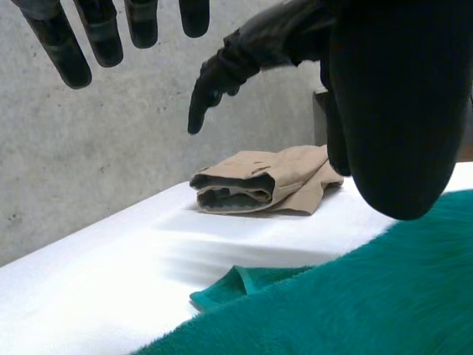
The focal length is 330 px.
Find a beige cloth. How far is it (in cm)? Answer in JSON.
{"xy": [289, 179], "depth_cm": 46.6}
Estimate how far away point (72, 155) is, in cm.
69.4
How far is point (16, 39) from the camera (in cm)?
63.0
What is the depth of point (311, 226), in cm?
41.3
